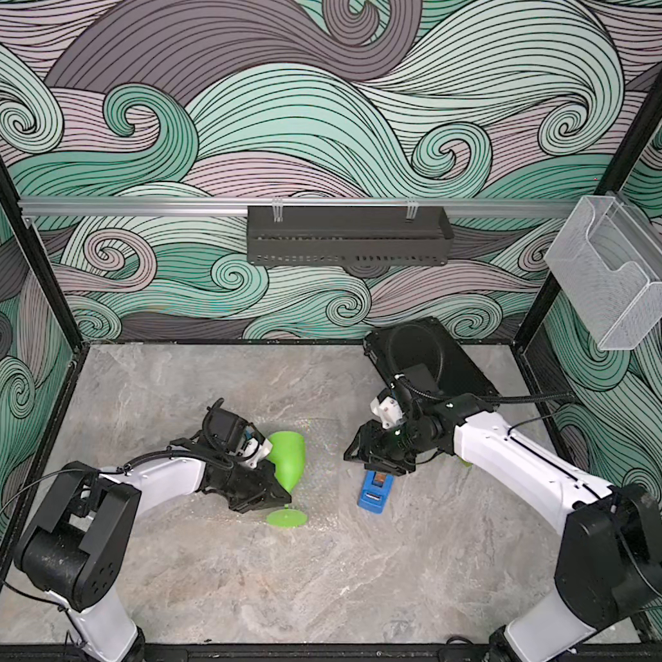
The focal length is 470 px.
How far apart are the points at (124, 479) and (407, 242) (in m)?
0.747
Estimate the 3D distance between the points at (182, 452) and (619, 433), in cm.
86.2
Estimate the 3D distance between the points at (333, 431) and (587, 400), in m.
0.559
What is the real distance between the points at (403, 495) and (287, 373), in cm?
40.8
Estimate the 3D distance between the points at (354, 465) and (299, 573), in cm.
25.8
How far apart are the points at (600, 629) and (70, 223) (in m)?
1.122
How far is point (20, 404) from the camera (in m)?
1.023
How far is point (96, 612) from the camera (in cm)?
53.8
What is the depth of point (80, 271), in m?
1.117
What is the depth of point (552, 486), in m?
0.495
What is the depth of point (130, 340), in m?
1.276
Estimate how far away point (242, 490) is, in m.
0.801
